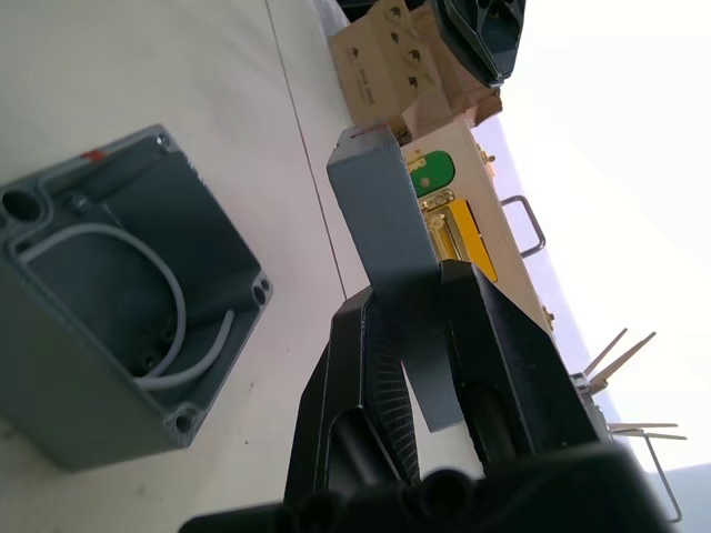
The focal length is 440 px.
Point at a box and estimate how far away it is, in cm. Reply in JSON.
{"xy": [123, 289], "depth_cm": 13.4}
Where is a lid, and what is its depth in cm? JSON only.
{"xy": [391, 243], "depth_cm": 8.8}
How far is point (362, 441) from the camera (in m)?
0.064
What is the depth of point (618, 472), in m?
0.043
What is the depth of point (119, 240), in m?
0.135
